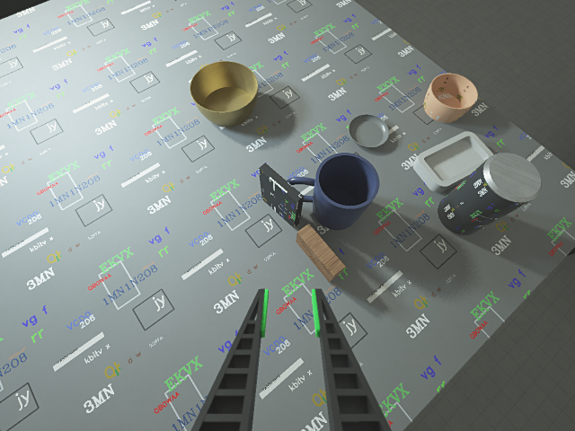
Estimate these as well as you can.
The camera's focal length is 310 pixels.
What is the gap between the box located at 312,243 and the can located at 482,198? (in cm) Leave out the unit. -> 17.2
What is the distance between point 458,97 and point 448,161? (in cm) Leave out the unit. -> 14.2
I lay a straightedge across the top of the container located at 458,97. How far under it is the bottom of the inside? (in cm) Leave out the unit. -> 3.6
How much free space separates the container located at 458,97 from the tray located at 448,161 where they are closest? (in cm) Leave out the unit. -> 3.2
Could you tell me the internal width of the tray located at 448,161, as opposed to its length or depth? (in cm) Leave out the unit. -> 4.8
